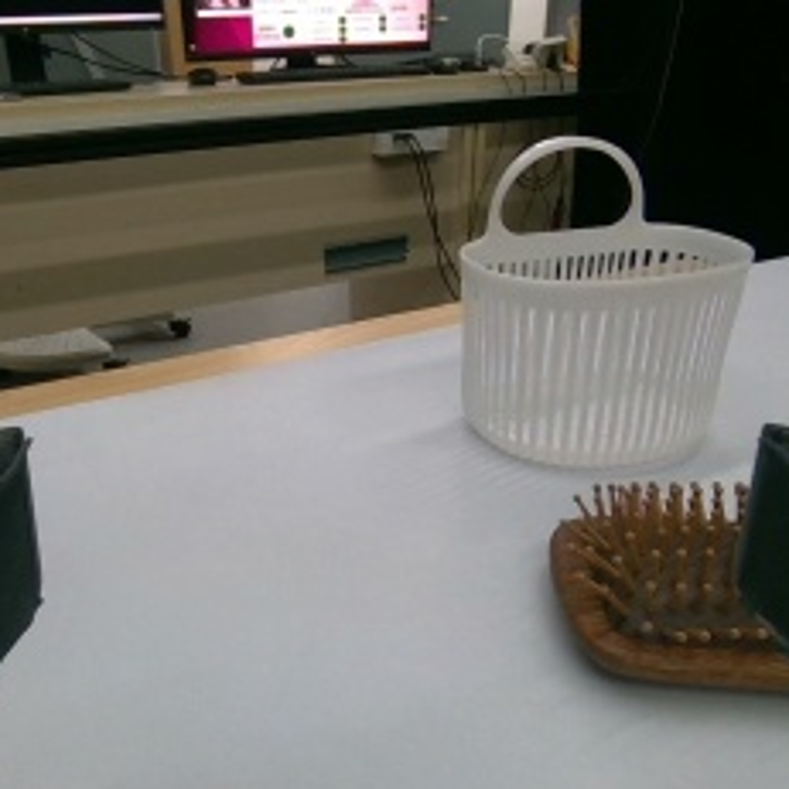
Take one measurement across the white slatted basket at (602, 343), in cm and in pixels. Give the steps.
Physical span ≈ 12.4 cm
Edges: (463, 273), (727, 343)
Apparent span = √((727 − 463)² + (343 − 273)²) = 273 px
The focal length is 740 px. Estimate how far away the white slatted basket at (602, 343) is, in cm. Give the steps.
Depth = focal length × physical span ÷ apparent span = 740 × 12.4 ÷ 273 = 33.6 cm
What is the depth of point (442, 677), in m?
0.235
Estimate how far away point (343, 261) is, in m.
1.651
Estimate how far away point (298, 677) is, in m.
0.237
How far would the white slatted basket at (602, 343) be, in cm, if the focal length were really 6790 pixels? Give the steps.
Depth = focal length × physical span ÷ apparent span = 6790 × 12.4 ÷ 273 = 308.4 cm
